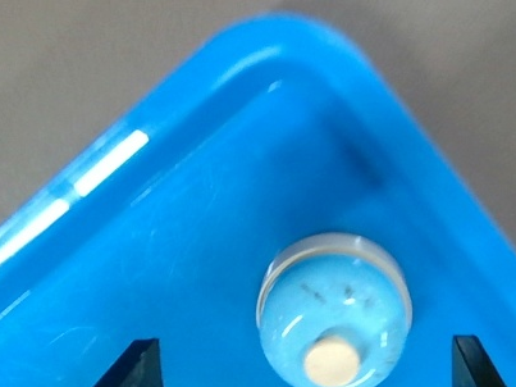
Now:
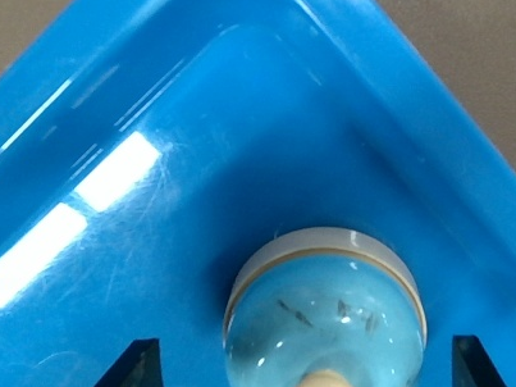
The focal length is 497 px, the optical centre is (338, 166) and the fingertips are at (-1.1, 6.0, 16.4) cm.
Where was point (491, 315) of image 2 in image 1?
[461, 305]
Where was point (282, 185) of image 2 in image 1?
[306, 199]
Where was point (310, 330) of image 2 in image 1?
[324, 307]
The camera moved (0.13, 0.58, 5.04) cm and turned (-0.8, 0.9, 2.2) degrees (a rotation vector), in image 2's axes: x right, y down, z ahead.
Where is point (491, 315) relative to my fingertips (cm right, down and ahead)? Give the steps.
Same point in image 1: (461, 305)
Lens distortion: small
Corrected for the turn = (461, 305) rotated by (0.8, -0.9, -2.2) degrees = (457, 292)
Disparity in x = 457 - 491 = -34 px
Pixels from centre = 457 - 338 = 119 px
Depth = (focal length * move right - pixels from centre * move ahead) / disparity = (497 * 0.13 - 119 * 5.04) / (-34) = (64.61 - 599.76) / (-34) = -535.15 / (-34) = 15.7 cm
Right of the camera = (x - centre x) * depth / focal length = (491 - 338) * 15.7 / 497 = 4.8 cm
Down from the camera = (y - centre y) * depth / focal length = (315 - 166) * 15.7 / 497 = 4.7 cm
From the fingertips = (right, down, depth) - fingertips = (4.8, 4.7, 15.7) - (-1.1, 6.0, 16.4) = (5.9, -1.3, -0.7) cm
Between the fingers? no
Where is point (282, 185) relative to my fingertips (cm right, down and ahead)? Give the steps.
Same point in image 1: (306, 199)
Lens distortion: small, but the point shifts too little to triangulate reliably
Depth by eye: about 15.2 cm
Right of the camera = (x - centre x) * depth / focal length = (282 - 338) * 15.2 / 497 = -1.7 cm
Down from the camera = (y - centre y) * depth / focal length = (185 - 166) * 15.2 / 497 = 0.6 cm
From the fingertips = (right, down, depth) - fingertips = (-1.7, 0.6, 15.2) - (-1.1, 6.0, 16.4) = (-0.6, -5.4, -1.2) cm
Between the fingers? no
